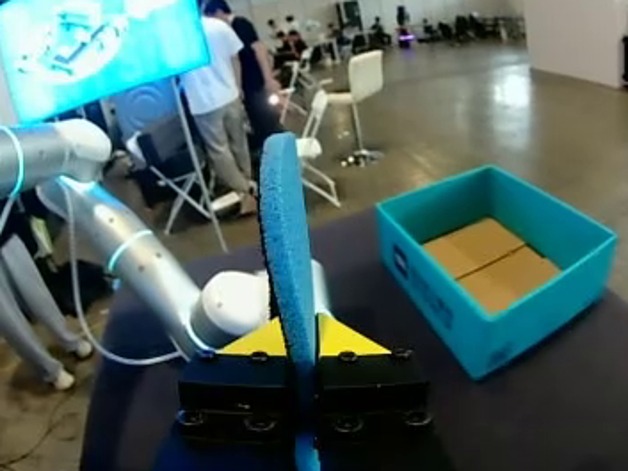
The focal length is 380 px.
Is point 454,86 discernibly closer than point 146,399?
No

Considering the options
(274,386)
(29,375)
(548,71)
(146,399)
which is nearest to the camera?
(274,386)

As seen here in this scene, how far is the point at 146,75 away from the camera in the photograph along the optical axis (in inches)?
57.12

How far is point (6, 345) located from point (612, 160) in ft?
15.37

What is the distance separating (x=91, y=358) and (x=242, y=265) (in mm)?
1461

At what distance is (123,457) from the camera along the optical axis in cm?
47.3

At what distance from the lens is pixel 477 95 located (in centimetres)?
420.7

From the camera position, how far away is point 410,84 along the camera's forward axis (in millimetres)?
5070

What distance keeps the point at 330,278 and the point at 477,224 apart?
0.36 meters

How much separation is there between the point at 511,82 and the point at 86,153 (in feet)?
17.86

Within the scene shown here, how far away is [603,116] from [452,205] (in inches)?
146.90

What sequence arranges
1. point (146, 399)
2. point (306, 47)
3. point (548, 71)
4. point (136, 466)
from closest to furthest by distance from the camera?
point (136, 466) < point (146, 399) < point (548, 71) < point (306, 47)

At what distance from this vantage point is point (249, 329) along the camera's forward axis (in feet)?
1.68

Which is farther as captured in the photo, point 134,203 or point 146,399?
point 134,203

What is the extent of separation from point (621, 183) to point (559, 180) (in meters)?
0.52

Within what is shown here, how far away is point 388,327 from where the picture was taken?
646 millimetres

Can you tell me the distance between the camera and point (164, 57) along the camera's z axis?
4.699 feet

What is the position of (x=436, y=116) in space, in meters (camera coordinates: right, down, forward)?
(1.369, -1.282, 3.832)

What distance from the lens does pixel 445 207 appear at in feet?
2.57

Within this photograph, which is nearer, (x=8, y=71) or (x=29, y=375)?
(x=8, y=71)

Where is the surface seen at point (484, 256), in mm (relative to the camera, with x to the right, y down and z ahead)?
(353, 53, 722)

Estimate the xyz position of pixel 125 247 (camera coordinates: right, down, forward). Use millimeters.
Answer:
(-301, 28, 549)

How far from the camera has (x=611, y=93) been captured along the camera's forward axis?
11.424 feet
